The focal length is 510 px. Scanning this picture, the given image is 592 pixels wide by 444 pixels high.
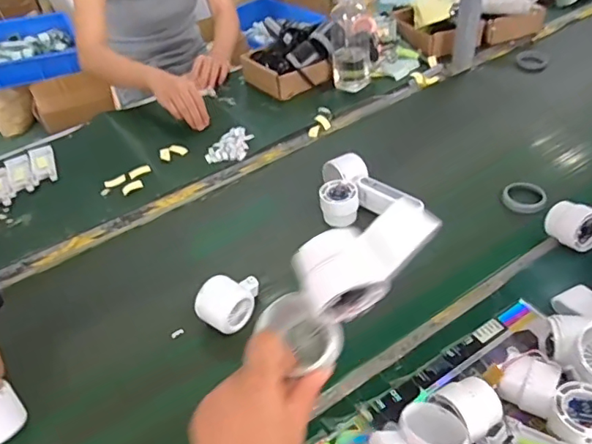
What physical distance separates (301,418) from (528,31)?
1077mm

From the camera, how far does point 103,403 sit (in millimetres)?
614

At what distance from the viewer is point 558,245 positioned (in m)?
0.651

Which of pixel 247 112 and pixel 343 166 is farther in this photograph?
pixel 247 112

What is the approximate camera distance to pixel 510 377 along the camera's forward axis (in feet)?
1.625

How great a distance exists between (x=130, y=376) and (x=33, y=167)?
0.465m

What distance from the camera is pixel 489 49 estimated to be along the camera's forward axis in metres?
1.139

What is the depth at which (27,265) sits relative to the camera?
2.395ft

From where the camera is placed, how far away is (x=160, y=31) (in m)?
1.344

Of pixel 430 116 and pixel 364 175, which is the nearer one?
pixel 364 175

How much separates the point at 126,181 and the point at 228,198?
184 mm

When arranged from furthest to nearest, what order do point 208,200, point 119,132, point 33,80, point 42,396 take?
1. point 33,80
2. point 119,132
3. point 208,200
4. point 42,396

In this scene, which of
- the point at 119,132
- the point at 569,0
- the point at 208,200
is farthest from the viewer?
the point at 569,0

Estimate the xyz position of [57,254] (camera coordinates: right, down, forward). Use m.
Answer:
(-0.345, 0.047, 0.747)

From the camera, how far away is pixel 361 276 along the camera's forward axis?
0.371 metres

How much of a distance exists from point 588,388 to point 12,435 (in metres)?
0.579

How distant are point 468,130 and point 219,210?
54.4 cm

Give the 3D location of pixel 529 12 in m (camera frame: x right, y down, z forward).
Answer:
(0.490, -0.439, 1.090)

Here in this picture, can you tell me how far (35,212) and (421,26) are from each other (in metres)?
0.842

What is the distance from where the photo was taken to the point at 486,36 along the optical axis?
3.644ft

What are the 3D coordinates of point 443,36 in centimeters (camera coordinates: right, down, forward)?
(30.1, -37.8, 106.1)

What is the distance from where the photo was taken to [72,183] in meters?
0.867

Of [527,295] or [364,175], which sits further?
[364,175]
